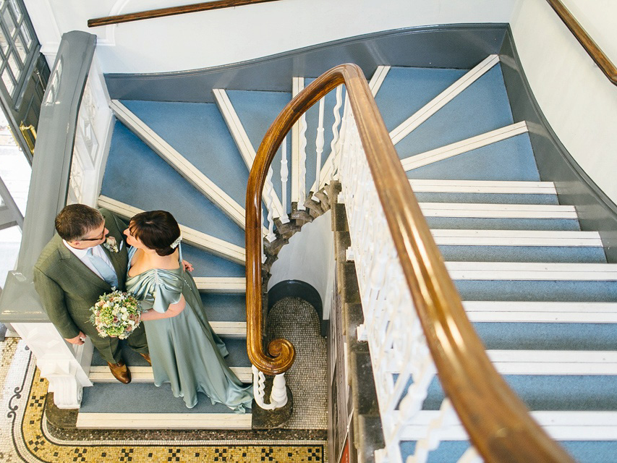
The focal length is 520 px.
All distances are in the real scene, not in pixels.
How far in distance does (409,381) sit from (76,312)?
1.85 metres

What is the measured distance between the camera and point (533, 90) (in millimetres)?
3691

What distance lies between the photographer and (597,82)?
2.95m

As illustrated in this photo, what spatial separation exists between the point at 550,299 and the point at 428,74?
2.37 metres

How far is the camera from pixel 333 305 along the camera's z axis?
13.7 feet

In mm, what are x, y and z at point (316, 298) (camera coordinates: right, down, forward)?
(80, 664, 5195)

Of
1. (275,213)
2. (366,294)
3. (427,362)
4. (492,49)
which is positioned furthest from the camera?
(492,49)

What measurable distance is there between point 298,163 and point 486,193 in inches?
51.6

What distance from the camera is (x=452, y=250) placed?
2.84 meters

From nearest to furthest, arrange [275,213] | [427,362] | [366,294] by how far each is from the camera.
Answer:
[427,362] < [366,294] < [275,213]

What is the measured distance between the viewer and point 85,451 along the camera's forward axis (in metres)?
3.74

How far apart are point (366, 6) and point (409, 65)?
651 mm

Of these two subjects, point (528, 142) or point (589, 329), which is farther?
point (528, 142)

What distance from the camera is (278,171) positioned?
405 centimetres

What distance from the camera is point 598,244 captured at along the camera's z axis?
2.94 meters

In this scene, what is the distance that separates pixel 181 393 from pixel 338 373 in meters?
1.07

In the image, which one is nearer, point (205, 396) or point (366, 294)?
point (366, 294)

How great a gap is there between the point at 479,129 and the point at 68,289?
2.94 metres

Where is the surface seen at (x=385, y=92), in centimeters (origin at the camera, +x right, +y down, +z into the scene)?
(62, -112, 419)

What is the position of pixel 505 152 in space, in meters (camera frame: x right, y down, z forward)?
(1.38, -0.55, 3.63)

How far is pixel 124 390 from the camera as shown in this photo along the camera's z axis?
3654mm

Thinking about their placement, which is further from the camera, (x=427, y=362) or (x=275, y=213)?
(x=275, y=213)

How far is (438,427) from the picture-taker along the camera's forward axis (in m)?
1.22
